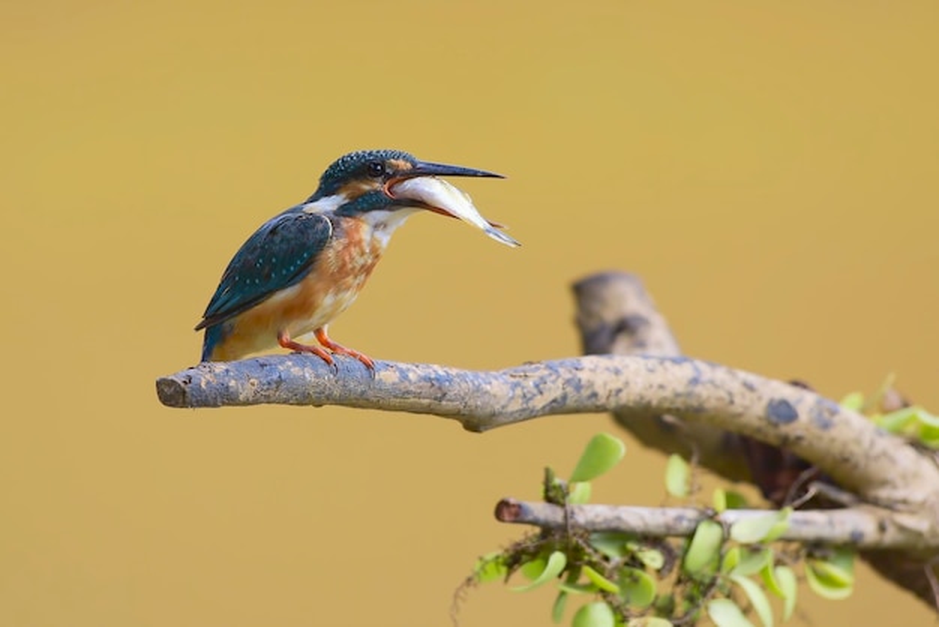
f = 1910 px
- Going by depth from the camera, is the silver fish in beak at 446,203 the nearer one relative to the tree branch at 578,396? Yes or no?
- Yes.
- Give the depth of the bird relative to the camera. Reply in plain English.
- In camera coordinates, the bird has a depth of 64 cm.
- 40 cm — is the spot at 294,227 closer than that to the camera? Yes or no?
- No.
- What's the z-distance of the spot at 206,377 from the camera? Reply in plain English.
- The depth of the spot at 206,377 is 59 cm.
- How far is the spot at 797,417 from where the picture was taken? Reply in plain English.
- Looking through the camera, the spot at 797,417 is about 81 cm away.
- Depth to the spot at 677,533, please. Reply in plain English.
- The z-distance from the camera to the spot at 677,533 is 75 cm.
